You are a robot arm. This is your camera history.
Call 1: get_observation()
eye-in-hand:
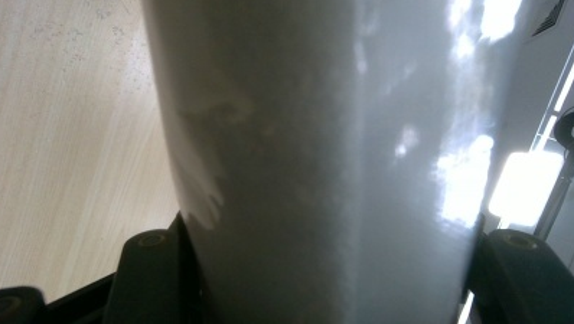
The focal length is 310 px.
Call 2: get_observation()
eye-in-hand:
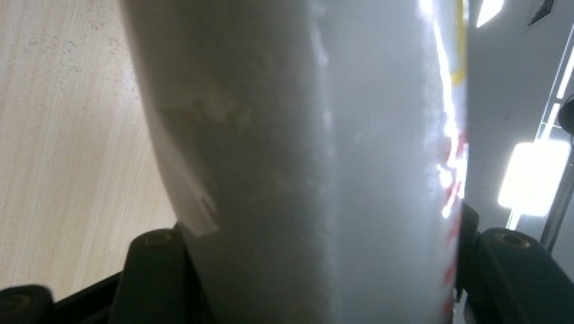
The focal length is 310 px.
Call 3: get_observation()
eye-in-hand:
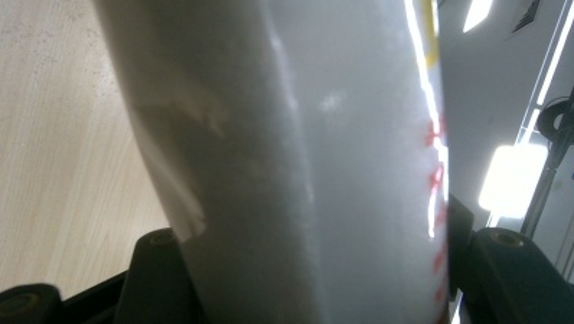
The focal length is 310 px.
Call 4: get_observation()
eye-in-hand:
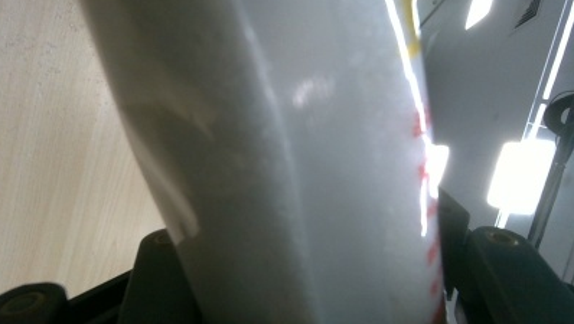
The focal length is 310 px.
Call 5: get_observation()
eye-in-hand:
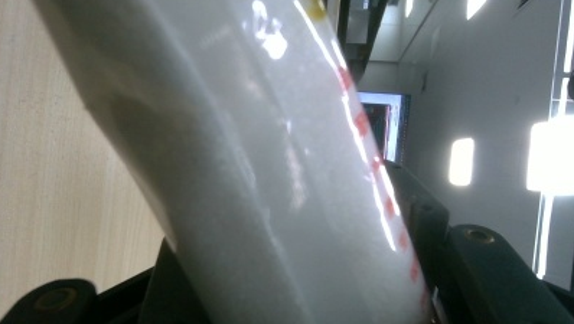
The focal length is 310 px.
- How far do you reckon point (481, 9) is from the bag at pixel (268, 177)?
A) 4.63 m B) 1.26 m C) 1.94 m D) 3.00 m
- D
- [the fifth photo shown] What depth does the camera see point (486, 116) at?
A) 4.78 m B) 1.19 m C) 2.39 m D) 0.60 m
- C
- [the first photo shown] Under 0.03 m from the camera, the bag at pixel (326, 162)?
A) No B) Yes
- A
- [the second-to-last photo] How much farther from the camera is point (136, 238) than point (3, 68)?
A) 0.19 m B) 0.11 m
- A
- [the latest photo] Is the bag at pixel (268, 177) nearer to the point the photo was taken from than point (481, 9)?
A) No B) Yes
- B
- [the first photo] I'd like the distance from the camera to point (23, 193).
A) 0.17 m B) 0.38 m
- A
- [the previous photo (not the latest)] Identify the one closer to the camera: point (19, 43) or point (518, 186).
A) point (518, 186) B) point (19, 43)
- B
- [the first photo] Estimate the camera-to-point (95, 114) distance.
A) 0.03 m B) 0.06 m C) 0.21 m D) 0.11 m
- C
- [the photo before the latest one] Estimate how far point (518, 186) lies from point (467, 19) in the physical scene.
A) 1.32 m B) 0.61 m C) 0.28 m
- A
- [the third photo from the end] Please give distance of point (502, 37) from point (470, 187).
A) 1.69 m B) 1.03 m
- B
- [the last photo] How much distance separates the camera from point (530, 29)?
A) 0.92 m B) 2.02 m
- B
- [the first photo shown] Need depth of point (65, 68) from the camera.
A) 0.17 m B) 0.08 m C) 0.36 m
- A
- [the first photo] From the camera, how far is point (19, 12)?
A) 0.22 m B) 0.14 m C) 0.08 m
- B
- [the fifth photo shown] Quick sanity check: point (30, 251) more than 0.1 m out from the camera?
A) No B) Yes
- B
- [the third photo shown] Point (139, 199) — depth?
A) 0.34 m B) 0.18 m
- A
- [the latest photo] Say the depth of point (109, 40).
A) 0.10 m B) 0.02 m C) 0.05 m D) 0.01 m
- C
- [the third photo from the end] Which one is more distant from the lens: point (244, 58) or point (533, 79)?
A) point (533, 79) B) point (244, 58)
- A
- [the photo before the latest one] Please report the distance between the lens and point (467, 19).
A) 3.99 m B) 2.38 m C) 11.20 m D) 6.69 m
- B
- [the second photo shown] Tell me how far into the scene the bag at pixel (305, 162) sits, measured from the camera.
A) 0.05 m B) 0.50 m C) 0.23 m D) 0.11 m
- A
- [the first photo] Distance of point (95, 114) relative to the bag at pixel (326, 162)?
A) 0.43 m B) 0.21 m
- B
